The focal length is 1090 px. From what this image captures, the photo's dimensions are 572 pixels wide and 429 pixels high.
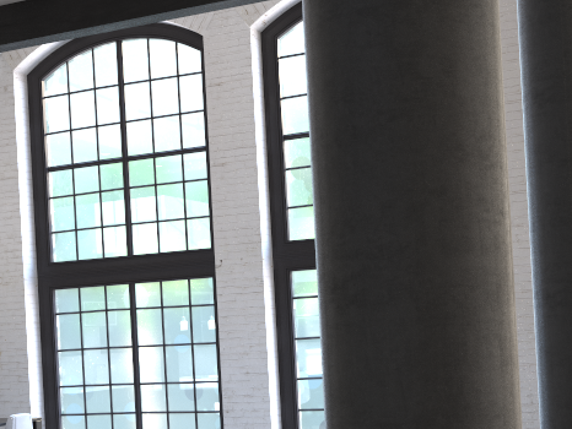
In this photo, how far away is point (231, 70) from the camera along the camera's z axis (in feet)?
37.9

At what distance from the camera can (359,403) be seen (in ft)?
9.03

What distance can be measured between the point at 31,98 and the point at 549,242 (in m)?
8.55

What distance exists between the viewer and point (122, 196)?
1236 centimetres

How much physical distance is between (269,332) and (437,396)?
28.2ft

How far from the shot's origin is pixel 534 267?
5.78 m

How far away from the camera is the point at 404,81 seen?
2.77 meters

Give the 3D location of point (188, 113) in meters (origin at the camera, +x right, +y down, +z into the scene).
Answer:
(-1.07, -1.10, 12.08)

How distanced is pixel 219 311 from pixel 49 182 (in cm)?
284

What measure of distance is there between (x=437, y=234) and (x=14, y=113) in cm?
1059

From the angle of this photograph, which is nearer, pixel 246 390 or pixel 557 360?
pixel 557 360

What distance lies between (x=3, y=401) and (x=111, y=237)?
2.31 metres

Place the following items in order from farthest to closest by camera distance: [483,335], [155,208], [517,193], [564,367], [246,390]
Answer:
[155,208] → [246,390] → [517,193] → [564,367] → [483,335]

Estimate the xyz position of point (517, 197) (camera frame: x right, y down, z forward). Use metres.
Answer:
(2.15, -0.15, 10.25)

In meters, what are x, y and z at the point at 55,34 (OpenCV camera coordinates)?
(-0.48, -0.37, 2.29)

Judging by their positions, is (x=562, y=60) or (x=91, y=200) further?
(x=91, y=200)

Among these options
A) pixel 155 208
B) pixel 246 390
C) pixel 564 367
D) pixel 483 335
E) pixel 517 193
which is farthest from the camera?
pixel 155 208

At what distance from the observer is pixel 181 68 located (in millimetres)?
12169

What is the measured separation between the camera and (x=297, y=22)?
11.6 metres

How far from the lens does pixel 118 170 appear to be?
40.7ft

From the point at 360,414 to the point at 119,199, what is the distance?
9869mm

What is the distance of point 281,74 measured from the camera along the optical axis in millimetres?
11674

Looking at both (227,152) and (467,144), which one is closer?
(467,144)
